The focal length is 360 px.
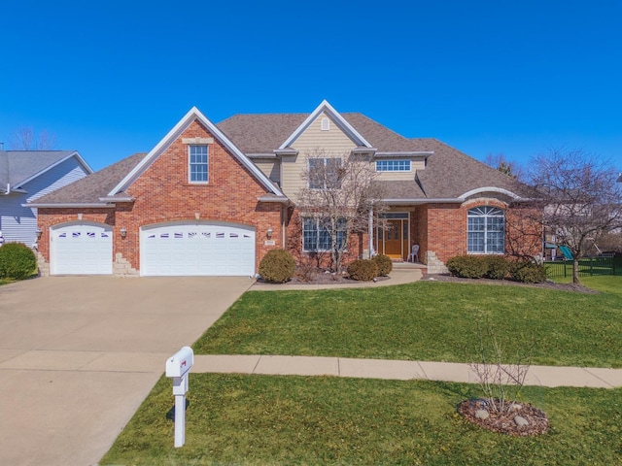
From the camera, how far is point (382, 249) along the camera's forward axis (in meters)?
19.9

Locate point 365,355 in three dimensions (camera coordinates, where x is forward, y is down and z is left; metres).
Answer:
(6.50, 2.23, -1.00)

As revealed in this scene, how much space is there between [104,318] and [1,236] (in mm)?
16612

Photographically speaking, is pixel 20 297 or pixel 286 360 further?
pixel 20 297

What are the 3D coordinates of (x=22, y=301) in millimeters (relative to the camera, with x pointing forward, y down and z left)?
(11008, 2105, 8855)

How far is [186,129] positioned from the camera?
15.3 metres

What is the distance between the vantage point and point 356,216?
51.2ft

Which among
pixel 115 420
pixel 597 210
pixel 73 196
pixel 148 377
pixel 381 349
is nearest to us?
pixel 115 420

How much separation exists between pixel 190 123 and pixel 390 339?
40.7 ft

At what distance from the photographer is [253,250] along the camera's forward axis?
613 inches

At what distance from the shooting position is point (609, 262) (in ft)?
73.7

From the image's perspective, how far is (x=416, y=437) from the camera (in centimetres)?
395

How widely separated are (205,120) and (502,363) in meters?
13.8

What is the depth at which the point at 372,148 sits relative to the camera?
17609mm

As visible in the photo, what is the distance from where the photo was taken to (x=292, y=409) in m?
4.53

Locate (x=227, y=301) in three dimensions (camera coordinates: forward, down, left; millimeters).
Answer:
(10812, 2068, 2508)

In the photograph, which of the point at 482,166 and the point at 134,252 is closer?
the point at 134,252

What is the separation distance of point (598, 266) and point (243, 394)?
82.0 ft

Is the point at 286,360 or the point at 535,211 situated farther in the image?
the point at 535,211

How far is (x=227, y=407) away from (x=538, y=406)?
4036 millimetres

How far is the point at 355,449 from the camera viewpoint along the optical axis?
3730mm

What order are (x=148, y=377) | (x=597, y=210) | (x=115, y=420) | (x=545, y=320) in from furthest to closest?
(x=597, y=210), (x=545, y=320), (x=148, y=377), (x=115, y=420)

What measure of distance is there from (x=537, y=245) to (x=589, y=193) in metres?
3.45
